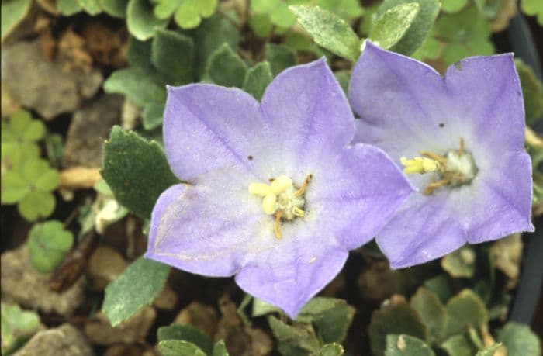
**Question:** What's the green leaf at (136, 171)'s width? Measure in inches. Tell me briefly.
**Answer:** Looks like 0.4 inches.

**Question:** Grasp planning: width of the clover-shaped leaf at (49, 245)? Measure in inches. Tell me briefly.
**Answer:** 0.3 inches, roughly.

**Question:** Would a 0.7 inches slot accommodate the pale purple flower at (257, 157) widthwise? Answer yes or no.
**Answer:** No

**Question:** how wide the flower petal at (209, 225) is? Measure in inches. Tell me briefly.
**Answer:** 0.6 inches, roughly.

